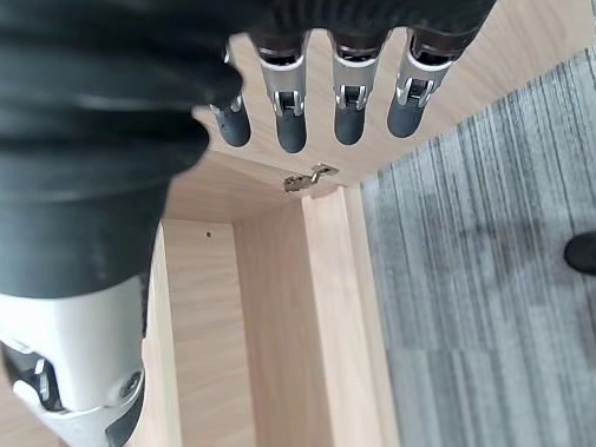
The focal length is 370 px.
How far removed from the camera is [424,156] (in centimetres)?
70.2

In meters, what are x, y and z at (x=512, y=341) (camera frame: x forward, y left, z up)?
(0.604, -0.338, -0.187)

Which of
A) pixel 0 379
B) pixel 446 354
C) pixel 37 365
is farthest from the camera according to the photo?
pixel 446 354

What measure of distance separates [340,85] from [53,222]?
136 millimetres

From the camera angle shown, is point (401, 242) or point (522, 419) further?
point (401, 242)

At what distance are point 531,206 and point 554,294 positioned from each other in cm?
13.5

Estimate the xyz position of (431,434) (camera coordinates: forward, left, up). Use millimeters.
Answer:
(676, -237, -378)

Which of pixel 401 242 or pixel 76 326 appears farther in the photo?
pixel 401 242

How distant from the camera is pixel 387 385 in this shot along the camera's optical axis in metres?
0.72

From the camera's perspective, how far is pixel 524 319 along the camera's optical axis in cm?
59.6

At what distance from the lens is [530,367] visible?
0.59m

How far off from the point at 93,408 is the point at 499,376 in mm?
692

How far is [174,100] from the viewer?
0.172 ft

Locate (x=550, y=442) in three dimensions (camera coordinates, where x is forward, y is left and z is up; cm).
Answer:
(56.5, -37.4, -32.6)

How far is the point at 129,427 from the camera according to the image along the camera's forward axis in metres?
0.07

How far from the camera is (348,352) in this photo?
0.71 metres

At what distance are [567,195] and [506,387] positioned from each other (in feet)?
1.02

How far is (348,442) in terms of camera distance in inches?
27.74

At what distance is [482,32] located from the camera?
16.38 inches

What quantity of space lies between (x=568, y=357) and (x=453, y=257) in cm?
21.1

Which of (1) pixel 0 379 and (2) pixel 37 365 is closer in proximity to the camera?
(2) pixel 37 365

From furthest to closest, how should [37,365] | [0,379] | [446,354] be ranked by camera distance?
[446,354], [0,379], [37,365]

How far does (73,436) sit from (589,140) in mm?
685
